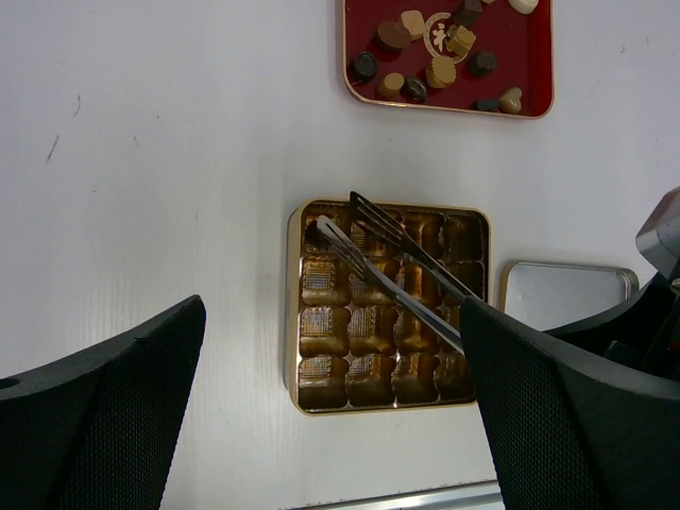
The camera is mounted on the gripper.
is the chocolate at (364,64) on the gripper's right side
Yes.
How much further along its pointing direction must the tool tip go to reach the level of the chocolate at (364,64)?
Close to 31.6 cm.
